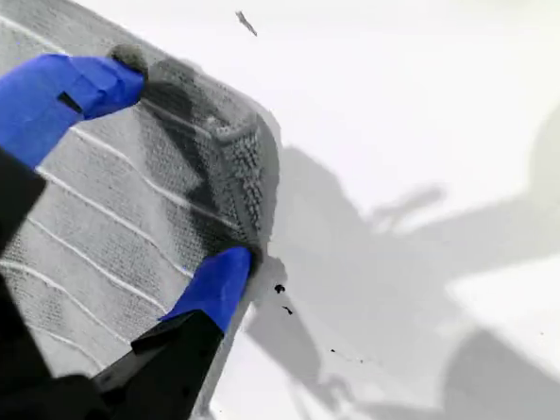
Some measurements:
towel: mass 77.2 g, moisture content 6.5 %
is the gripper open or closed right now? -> The gripper is open, with its fingertips spread apart.
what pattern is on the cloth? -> thin light stripes
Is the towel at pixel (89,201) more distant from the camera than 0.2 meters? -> No.
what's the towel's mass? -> The towel's mass is 77.2 g.
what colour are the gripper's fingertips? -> blue
